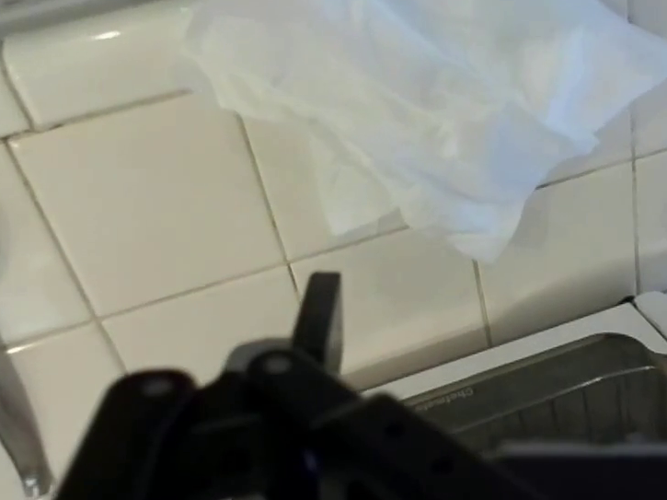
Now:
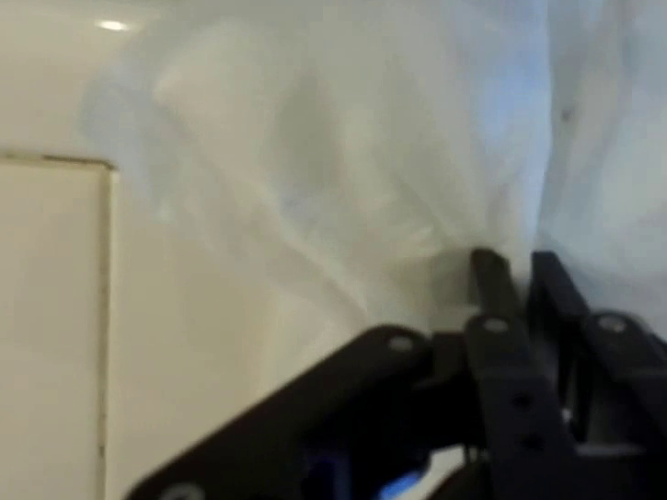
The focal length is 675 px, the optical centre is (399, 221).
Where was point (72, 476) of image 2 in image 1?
[267, 243]
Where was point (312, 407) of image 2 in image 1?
on the gripper
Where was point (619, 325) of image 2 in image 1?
on the gripper
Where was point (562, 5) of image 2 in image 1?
out of view
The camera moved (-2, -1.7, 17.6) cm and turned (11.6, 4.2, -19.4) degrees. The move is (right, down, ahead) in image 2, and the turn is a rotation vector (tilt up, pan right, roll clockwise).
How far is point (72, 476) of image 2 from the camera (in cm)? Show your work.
Match in image 1: (267, 243)
Lens distortion: small
Corrected for the turn = (267, 243) rotated by (-11.6, -4.2, 19.4) degrees = (189, 325)
Shift in y = 325 - 476 = -151 px
Pixels from centre = 325 - 221 = 104 px
Depth = (focal length * move down - pixels from centre * move ahead) / shift = (675 * (-1.7) - 104 * 17.6) / (-151) = (-1147.5 - 1830.4) / (-151) = -2977.9 / (-151) = 19.7 cm
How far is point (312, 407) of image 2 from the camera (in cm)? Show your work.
Match in image 1: it moves with the camera, so can't triangulate
Depth by eye: about 10.2 cm
